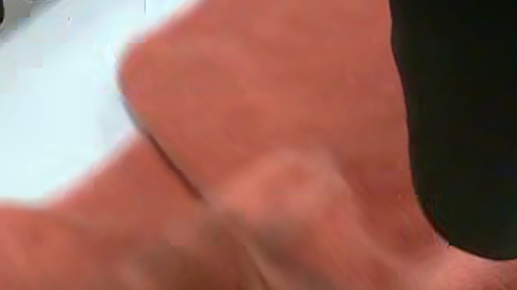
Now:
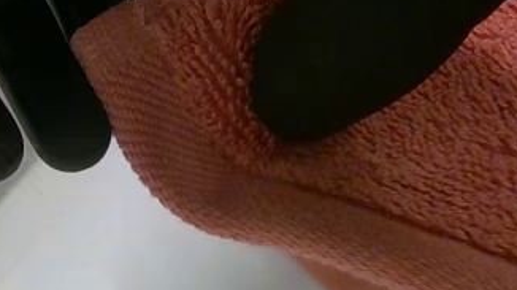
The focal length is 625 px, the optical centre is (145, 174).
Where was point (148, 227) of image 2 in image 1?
out of view
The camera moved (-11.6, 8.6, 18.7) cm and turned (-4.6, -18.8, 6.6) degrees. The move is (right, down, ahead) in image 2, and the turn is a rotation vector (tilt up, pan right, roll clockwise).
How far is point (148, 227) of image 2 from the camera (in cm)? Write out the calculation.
Match in image 1: out of view, so can't triangulate
Depth ≈ 32.7 cm
